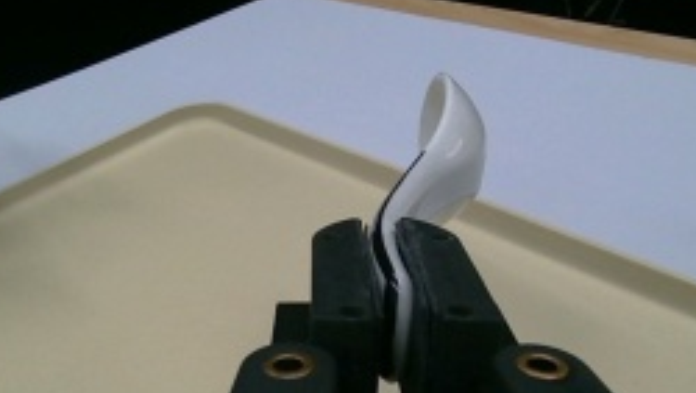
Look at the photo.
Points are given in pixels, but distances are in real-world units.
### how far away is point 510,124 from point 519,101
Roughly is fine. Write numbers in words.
Twenty-nine millimetres

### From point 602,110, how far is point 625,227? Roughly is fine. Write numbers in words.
One hundred twenty millimetres

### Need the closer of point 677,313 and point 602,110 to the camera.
Point 677,313

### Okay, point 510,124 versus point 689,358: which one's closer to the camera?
Point 689,358

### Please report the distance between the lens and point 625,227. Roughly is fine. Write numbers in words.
Two hundred eighty-eight millimetres

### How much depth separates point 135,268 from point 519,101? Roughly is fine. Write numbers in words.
One hundred three millimetres

